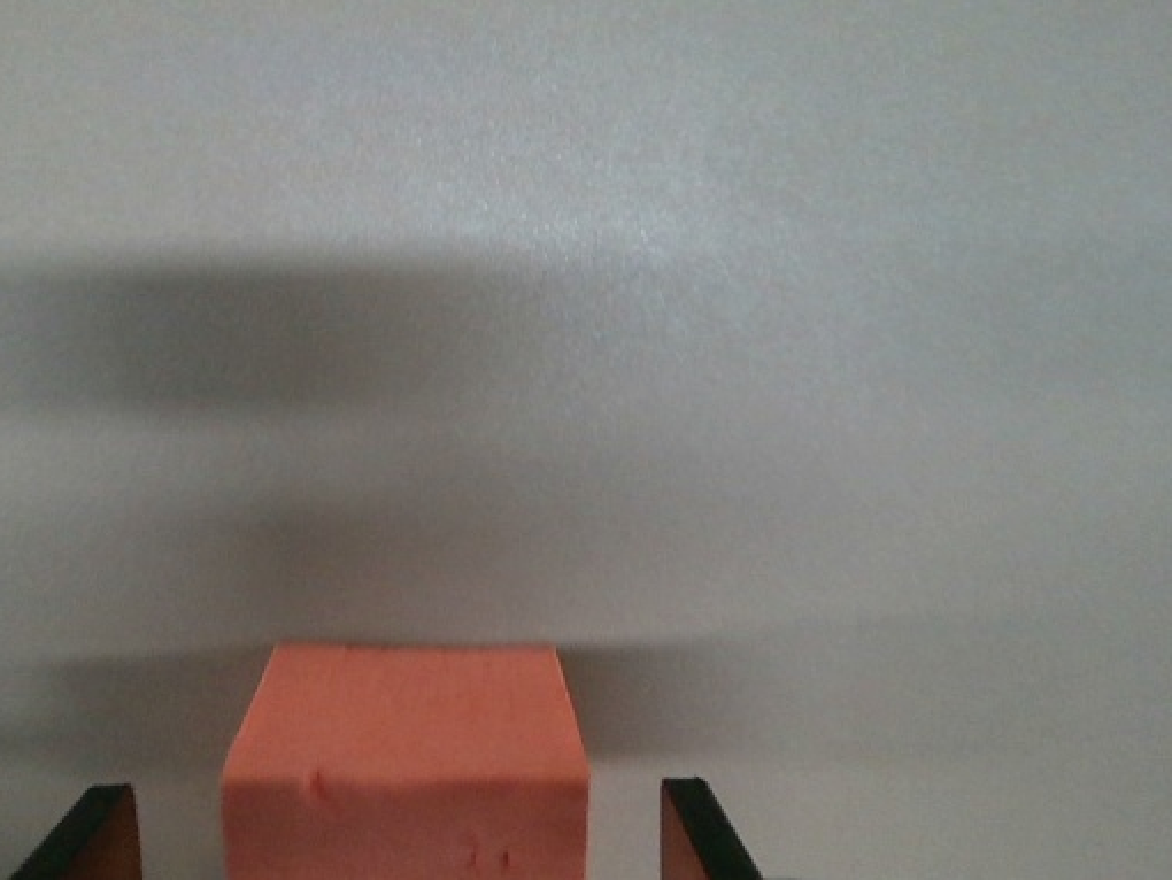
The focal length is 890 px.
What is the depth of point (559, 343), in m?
0.187
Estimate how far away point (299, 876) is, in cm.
14.5
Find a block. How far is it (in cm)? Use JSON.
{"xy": [403, 835], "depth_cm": 14.5}
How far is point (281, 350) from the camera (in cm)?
18.5
